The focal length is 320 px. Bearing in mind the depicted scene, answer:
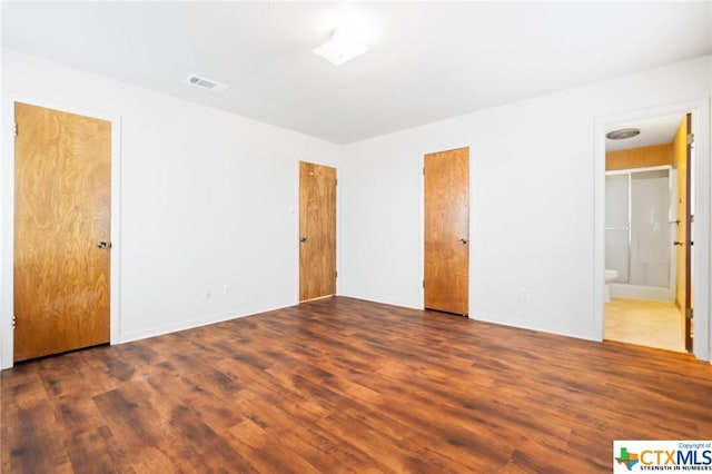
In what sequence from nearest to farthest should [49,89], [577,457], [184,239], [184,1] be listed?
[577,457] < [184,1] < [49,89] < [184,239]

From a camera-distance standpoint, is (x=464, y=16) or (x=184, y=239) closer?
(x=464, y=16)

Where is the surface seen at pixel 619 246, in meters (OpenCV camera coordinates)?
(4.73, 0.17, 5.72)

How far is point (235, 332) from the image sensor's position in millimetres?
3518

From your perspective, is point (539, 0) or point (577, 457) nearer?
point (577, 457)

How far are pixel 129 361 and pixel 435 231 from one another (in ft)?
12.1

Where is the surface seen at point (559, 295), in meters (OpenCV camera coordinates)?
(2.19, 0.63, 3.44)

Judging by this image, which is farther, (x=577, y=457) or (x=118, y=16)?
(x=118, y=16)

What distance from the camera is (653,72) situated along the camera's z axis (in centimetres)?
291

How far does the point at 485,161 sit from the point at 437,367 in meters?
2.62

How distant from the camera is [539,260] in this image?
11.8 feet

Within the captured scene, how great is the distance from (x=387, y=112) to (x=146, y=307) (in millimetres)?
3544

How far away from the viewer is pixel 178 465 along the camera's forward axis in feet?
4.93

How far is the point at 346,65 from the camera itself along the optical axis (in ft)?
9.29

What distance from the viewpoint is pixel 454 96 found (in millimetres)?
3516

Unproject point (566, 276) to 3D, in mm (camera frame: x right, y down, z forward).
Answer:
(2247, 421, 3393)

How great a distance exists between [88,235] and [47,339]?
96cm

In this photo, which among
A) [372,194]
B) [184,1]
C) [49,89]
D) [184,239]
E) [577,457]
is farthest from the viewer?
[372,194]

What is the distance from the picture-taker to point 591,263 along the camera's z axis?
10.6 ft

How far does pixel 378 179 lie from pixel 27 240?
13.4ft

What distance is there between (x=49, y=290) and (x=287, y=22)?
119 inches

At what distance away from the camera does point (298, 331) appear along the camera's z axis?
356cm

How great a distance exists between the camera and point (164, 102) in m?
3.44
